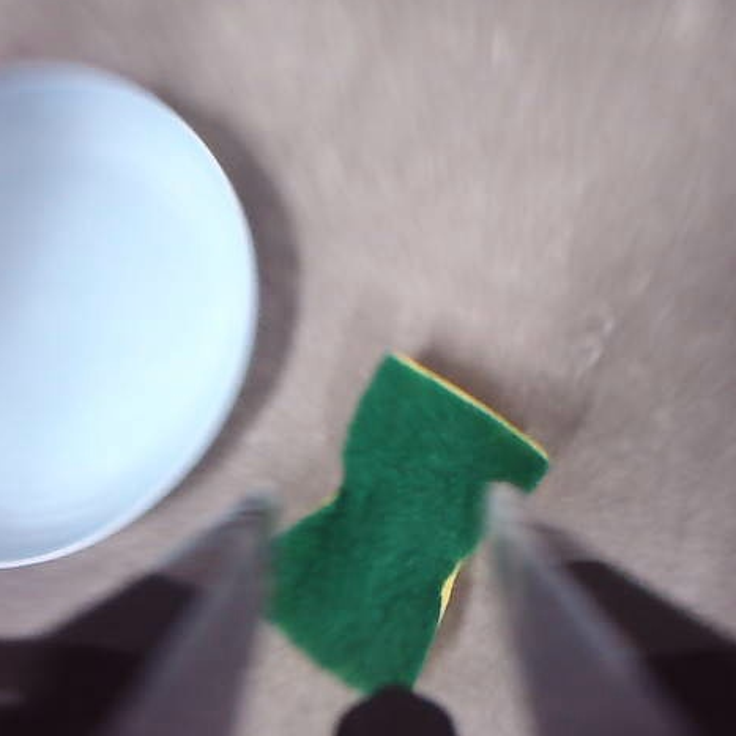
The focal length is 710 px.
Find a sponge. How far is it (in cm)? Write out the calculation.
Position in the image: (366, 568)
Opposite edges: (313, 657), (474, 400)
Apparent span = sqrt((474 - 313)^2 + (657 - 400)^2) = 303 px
Actual span ≈ 10.0 cm
Distance from the camera = focal length * actual span / apparent span = 710 * 10.0 / 303 = 23.4 cm
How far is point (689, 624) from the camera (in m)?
0.086
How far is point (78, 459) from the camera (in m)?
0.291
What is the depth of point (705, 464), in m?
0.260
